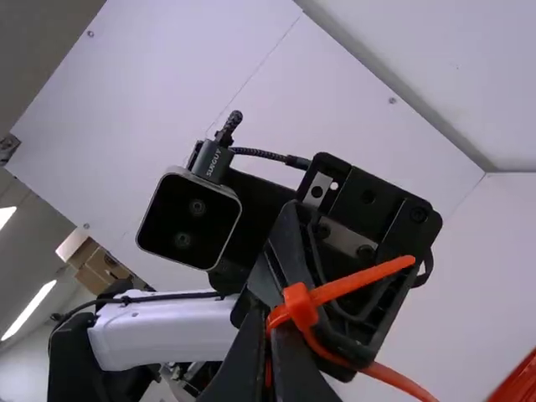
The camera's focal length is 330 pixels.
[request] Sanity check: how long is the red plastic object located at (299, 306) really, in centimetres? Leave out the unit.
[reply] 1.2
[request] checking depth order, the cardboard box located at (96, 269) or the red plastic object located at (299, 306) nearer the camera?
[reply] red plastic object
